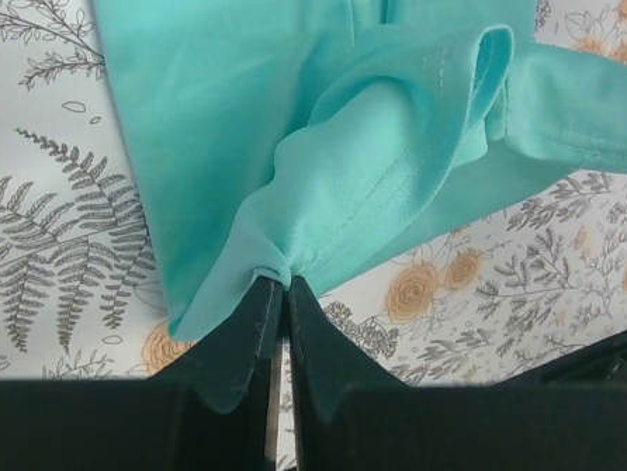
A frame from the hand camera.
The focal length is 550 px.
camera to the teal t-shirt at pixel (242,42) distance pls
Along the camera's viewing axis, the teal t-shirt at pixel (242,42) is 22.4 centimetres out.

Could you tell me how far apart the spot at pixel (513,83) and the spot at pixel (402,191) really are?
In the real scene, the spot at pixel (513,83) and the spot at pixel (402,191) are separated by 8.3 centimetres, point to point.

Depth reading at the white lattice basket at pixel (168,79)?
There isn't a white lattice basket in this view.

